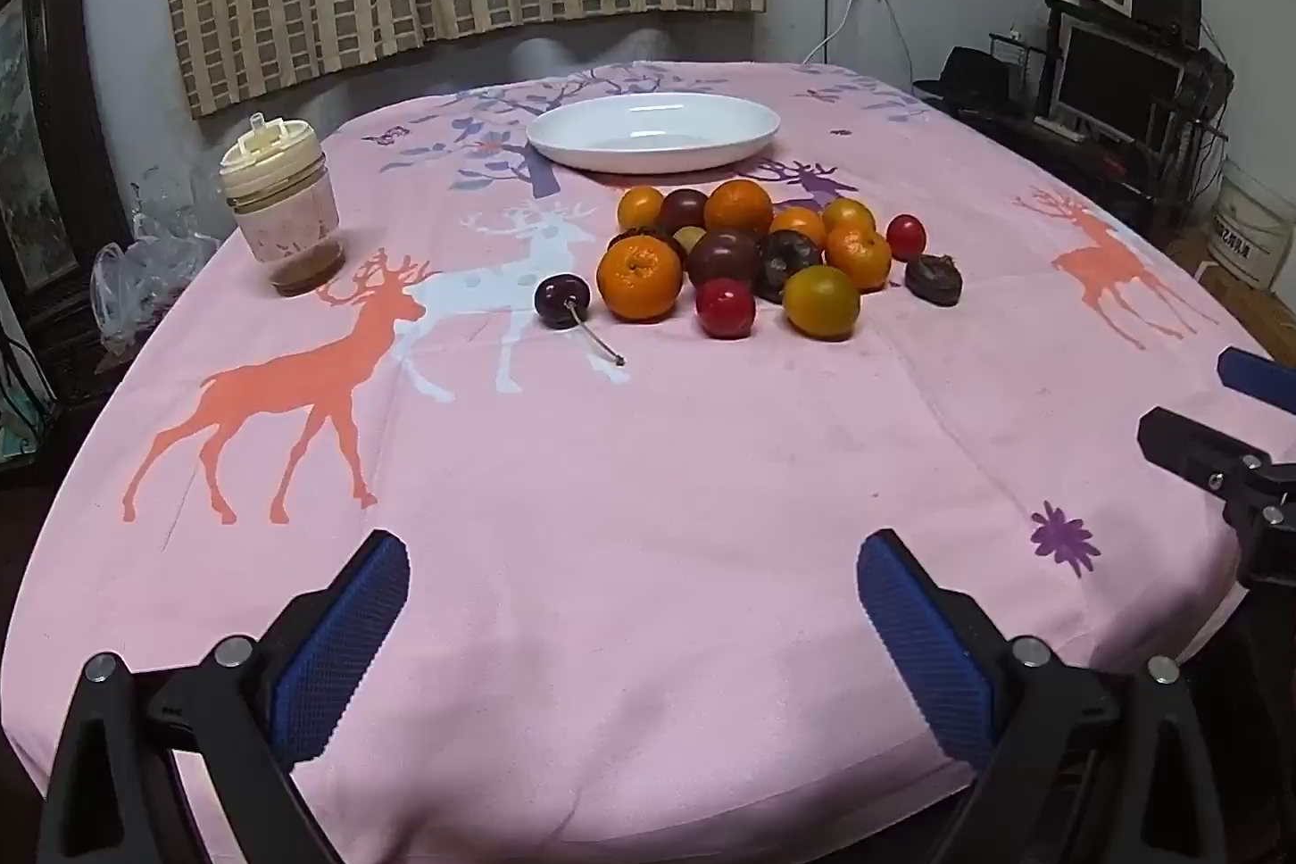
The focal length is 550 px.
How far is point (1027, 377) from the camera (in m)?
0.233
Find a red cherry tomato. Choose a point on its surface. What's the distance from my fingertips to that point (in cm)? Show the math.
Where the fingertips would meet: at (630, 527), depth ≈ 13.1 cm
Red cherry tomato: at (726, 302), depth ≈ 26.3 cm
Ahead = object depth − fingertip depth = 26.3 − 13.1 = 13.2 cm
Right of the fingertips ≈ 4.6 cm
Down from the fingertips ≈ -7.5 cm
Straight-line distance = √(ahead² + right² + down²) = √(13.2² + 4.6² + (-7.5)²) = 15.9 cm
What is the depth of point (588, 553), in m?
0.185
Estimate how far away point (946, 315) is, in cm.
28.1
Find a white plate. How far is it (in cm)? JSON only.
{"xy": [676, 132], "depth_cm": 54.4}
